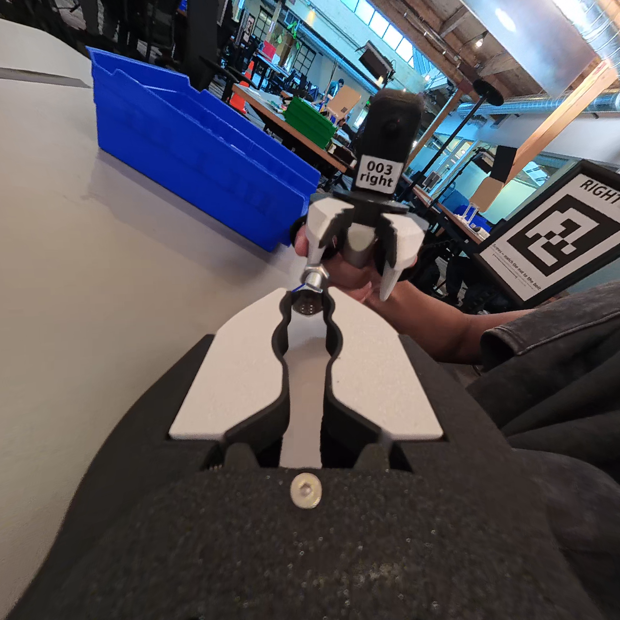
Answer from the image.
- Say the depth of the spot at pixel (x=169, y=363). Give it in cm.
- 20.4 centimeters
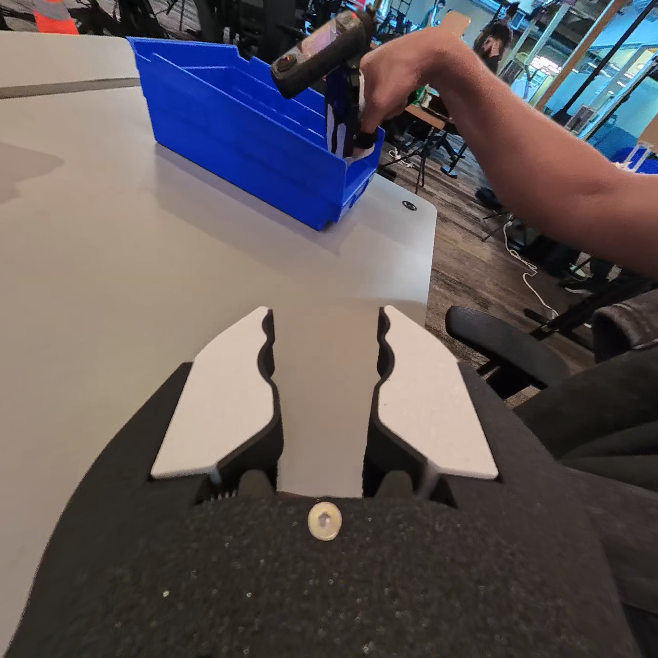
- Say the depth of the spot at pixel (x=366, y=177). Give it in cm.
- 44.0 centimeters
